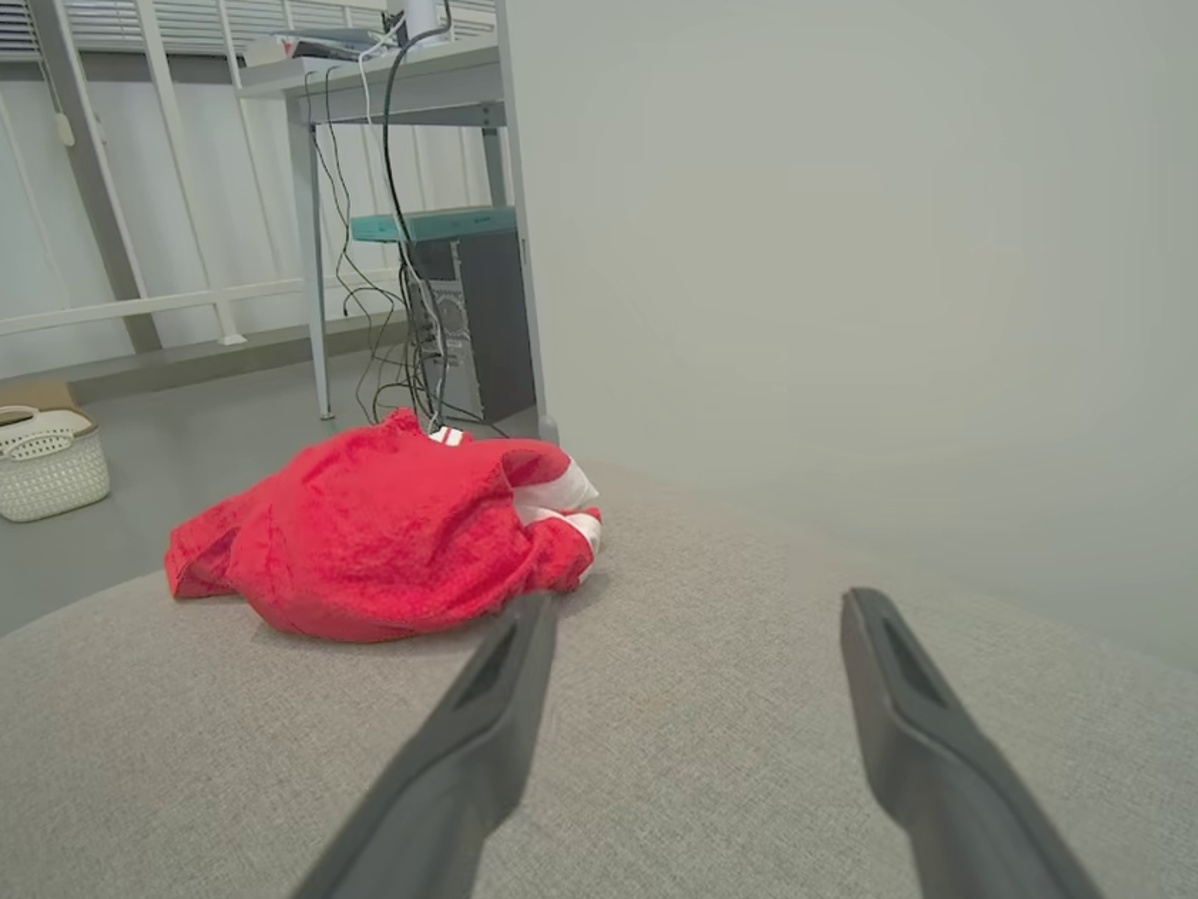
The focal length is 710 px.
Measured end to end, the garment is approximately 0.248 meters.
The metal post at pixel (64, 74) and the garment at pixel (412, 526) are 2.191 meters apart.
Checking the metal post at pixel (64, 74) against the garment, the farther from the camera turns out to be the metal post.
